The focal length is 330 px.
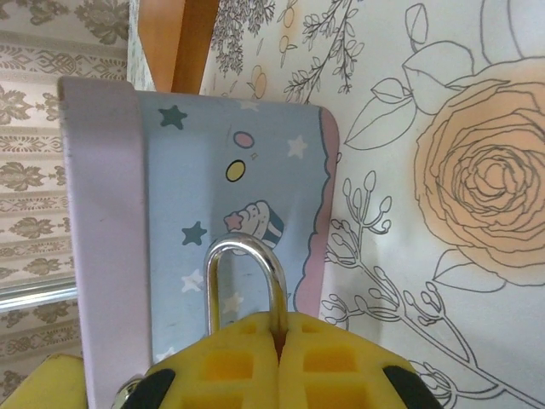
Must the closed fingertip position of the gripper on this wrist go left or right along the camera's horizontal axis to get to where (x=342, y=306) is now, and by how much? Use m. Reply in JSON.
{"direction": "right", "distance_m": 0.021}

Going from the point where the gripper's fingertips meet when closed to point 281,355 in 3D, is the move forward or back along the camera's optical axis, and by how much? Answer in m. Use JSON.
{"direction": "back", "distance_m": 0.025}

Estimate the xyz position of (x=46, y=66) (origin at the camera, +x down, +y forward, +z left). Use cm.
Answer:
(-18.2, 43.6, 30.4)

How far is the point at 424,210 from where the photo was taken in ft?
0.264

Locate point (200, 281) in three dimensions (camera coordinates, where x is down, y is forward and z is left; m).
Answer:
(0.021, 0.091, 0.020)

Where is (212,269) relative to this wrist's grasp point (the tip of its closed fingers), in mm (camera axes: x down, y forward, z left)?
(-18, -3, 18)

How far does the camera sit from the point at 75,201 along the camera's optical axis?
0.229 feet

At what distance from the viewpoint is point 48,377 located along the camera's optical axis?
0.409ft

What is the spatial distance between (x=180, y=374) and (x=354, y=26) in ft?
0.323

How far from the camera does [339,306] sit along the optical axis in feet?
0.365

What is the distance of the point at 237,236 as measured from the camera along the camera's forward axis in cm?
8.3

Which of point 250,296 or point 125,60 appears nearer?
point 250,296

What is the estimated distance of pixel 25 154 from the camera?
52.0cm

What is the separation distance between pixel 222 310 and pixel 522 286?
7.5 cm

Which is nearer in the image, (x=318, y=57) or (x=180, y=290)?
(x=180, y=290)

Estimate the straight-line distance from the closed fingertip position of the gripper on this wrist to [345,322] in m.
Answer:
0.027

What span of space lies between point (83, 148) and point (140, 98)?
0.018 metres

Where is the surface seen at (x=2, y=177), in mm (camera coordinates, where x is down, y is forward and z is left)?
(-43, 535, 443)

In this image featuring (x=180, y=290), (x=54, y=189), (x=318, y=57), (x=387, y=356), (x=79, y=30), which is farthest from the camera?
(x=54, y=189)

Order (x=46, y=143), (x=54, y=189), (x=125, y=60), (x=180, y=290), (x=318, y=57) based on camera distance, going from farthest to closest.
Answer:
(x=54, y=189) > (x=46, y=143) > (x=125, y=60) > (x=318, y=57) > (x=180, y=290)

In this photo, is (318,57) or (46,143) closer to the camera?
(318,57)

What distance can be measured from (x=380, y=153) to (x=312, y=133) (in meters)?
0.022

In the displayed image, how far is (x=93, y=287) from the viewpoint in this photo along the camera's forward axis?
77mm

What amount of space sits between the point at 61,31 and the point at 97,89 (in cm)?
45.4

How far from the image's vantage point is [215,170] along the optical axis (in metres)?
0.086

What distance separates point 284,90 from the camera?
0.129m

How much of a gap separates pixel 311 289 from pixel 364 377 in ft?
0.185
